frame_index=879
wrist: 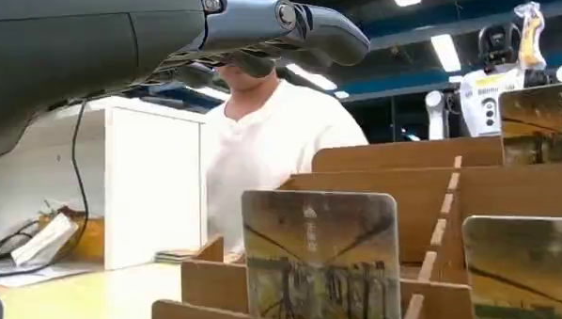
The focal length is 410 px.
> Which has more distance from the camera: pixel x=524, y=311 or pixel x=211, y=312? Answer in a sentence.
Pixel x=211, y=312 is more distant.
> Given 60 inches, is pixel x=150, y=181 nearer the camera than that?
Yes.
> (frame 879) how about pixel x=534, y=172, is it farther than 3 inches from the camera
Yes.
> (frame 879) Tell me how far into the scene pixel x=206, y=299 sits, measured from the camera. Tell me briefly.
Somewhere near 7 inches.
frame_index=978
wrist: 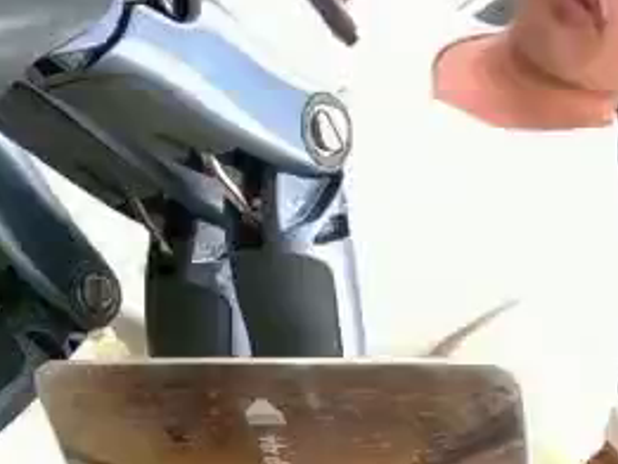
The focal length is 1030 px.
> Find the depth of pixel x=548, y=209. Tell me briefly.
Looks like 34 inches.
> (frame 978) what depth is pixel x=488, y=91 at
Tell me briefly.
36 inches from the camera.
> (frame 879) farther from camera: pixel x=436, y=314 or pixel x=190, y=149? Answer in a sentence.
That would be pixel x=190, y=149.
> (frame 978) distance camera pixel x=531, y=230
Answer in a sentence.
It's 34 inches away.
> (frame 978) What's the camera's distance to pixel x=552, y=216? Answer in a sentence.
The depth is 34 inches.
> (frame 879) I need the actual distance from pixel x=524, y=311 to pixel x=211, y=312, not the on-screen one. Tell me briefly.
Somewhere around 4 inches.
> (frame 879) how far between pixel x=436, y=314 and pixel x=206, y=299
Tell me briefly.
Close to 3 inches.
